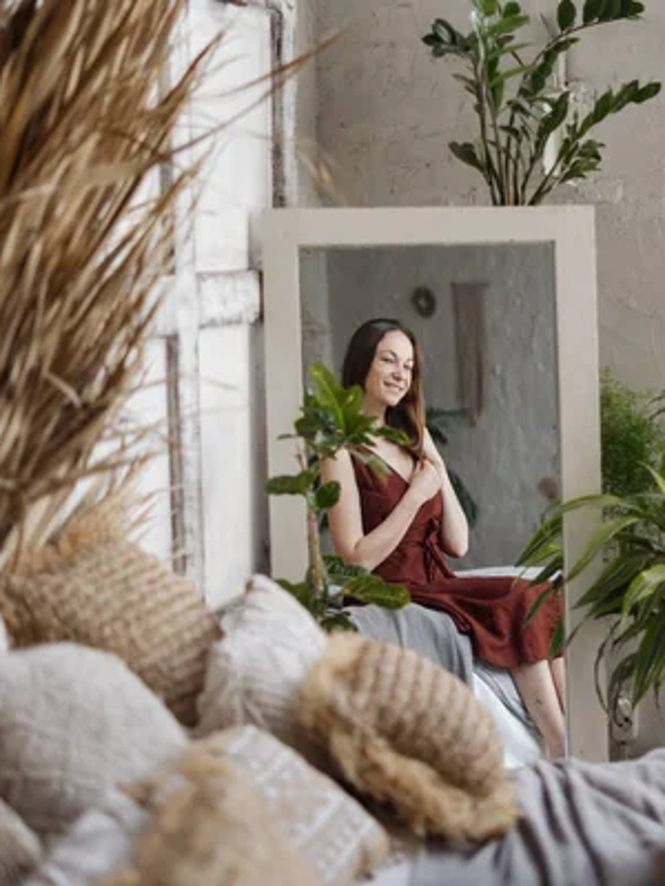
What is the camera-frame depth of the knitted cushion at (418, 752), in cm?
214.6
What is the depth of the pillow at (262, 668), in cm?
216.6
